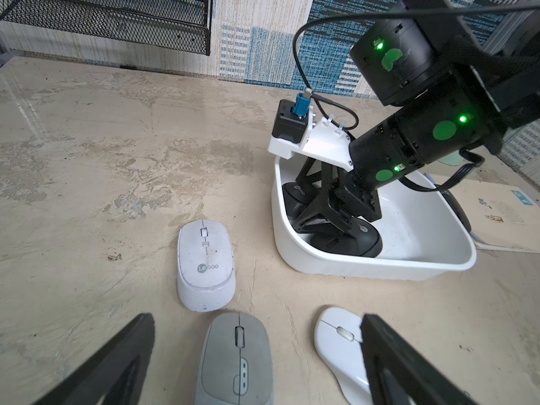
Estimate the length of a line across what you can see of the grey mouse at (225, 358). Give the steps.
Actual size: about 5.7 cm
Opposite edges: (200, 358), (271, 358)
Apparent size = 271 - 200 = 71 px
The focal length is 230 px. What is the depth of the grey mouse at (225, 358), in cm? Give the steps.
Distance from the camera = focal length * actual size / apparent size = 230 * 5.7 / 71 = 18.5 cm
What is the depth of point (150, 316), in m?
0.092
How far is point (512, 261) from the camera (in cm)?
35.0
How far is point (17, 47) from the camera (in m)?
0.445
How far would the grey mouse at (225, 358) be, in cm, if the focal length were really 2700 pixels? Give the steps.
Distance from the camera = focal length * actual size / apparent size = 2700 * 5.7 / 71 = 216.8 cm
